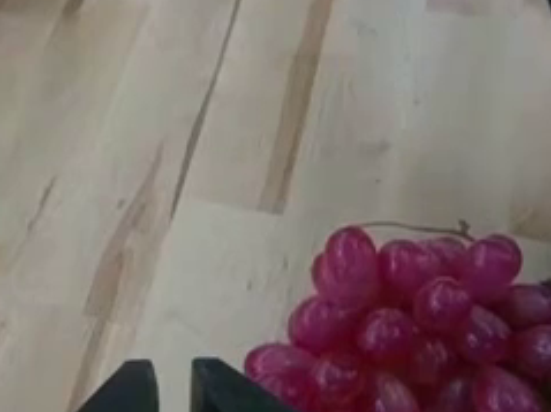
Pixel (x=273, y=37) appears at a camera distance of 37.4 cm.
As for pixel (x=222, y=139) and pixel (x=77, y=357), the farther away is pixel (x=222, y=139).
Of pixel (x=425, y=67) and pixel (x=238, y=268), the one nearer the lens is pixel (x=238, y=268).
Along the camera's viewing axis, pixel (x=429, y=166) is 33.9 cm out.
